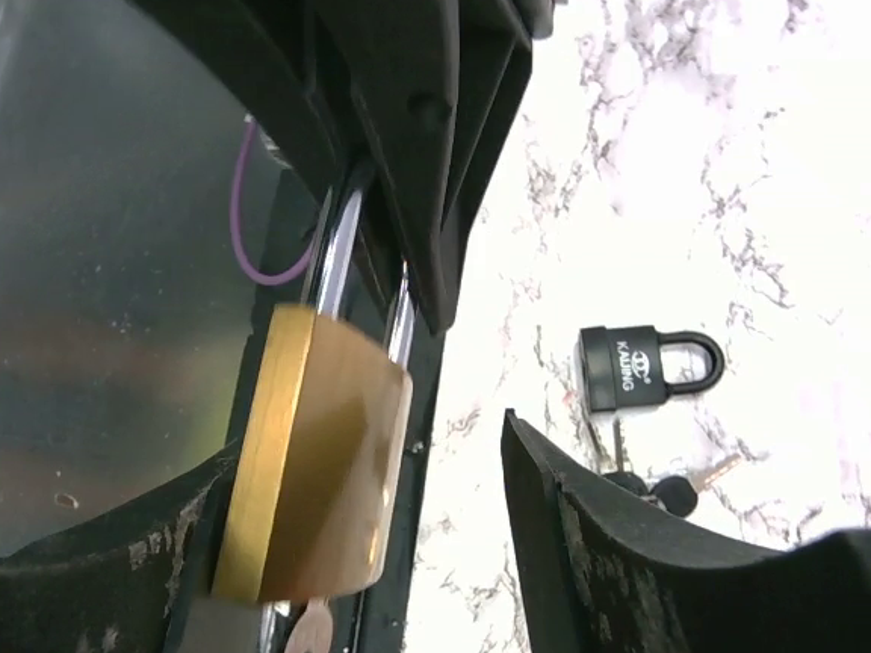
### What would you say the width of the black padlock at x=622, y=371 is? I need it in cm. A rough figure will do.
About 5 cm.

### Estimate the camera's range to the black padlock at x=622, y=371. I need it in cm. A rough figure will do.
About 38 cm.

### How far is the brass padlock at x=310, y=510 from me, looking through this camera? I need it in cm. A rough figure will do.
About 10 cm.

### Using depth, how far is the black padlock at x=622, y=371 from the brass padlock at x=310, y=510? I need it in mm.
About 311 mm.

